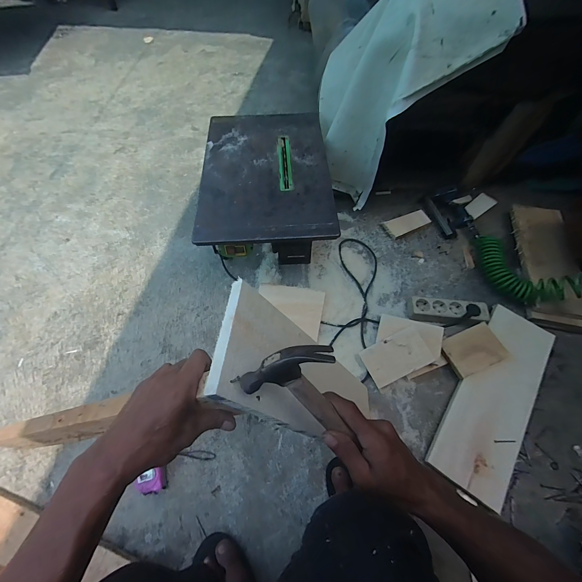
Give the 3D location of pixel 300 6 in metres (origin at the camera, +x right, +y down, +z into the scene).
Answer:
(0.052, -1.582, 1.539)

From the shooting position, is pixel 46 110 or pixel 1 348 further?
pixel 46 110

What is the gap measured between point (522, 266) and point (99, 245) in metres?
1.29

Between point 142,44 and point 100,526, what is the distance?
2.13 metres

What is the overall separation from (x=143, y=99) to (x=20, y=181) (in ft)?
2.12

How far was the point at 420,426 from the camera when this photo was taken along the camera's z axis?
628 millimetres

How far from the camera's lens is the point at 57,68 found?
1.42m

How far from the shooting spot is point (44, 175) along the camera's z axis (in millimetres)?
1039

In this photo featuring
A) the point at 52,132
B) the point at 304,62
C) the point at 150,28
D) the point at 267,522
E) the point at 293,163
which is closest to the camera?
the point at 267,522

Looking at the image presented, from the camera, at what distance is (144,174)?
105.4cm

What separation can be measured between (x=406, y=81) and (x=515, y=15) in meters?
0.21

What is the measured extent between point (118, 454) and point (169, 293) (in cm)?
60.8

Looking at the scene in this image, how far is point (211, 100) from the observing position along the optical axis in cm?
131.0

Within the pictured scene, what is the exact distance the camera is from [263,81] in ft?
4.50

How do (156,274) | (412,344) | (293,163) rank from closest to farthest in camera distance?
(412,344) < (293,163) < (156,274)

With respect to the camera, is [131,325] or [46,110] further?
[46,110]

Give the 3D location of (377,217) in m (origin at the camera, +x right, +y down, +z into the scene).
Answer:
(0.299, -0.254, 0.952)

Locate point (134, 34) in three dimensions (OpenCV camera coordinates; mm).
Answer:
(-898, -1468, 1585)

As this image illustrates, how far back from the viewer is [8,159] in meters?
1.10

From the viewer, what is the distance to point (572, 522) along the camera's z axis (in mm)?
529

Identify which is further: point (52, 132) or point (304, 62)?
point (304, 62)

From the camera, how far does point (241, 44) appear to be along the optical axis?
155.8 centimetres

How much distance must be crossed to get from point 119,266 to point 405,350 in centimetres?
85.8
